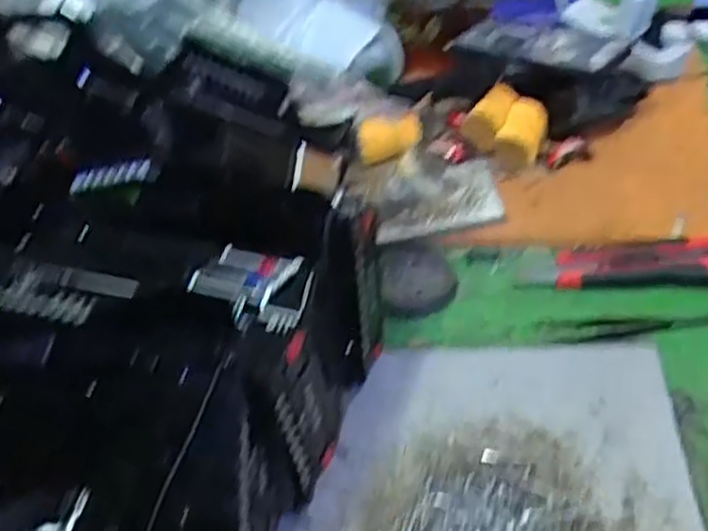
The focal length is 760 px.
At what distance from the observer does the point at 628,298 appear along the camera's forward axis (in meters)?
0.529

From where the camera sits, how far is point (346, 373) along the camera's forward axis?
19.41 inches

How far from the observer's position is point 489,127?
67.8 cm

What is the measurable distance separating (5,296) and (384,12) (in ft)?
1.754

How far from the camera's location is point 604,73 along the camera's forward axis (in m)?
0.684

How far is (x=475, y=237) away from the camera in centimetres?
60.3

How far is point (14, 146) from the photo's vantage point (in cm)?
60.6

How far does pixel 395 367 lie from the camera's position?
1.677 ft

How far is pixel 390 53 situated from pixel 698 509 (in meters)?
0.573

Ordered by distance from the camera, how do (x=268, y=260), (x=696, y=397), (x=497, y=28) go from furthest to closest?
(x=497, y=28) > (x=696, y=397) > (x=268, y=260)

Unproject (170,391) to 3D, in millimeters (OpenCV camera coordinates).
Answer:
(-99, 68, 424)

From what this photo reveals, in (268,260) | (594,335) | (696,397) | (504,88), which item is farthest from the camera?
(504,88)

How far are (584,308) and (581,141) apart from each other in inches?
7.72

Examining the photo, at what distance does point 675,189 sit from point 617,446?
0.965 feet

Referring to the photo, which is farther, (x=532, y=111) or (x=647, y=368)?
(x=532, y=111)

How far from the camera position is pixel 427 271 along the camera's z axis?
58.3 cm

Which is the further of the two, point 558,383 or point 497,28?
point 497,28

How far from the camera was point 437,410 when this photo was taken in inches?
18.65

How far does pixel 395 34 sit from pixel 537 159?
0.240m

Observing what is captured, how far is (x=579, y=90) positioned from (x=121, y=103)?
1.381ft

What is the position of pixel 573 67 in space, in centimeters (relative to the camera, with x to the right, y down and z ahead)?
(20.5, -18.4, 68.7)

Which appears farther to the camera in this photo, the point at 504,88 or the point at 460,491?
the point at 504,88

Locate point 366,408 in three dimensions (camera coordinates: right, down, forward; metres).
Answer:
(0.008, 0.090, 0.486)
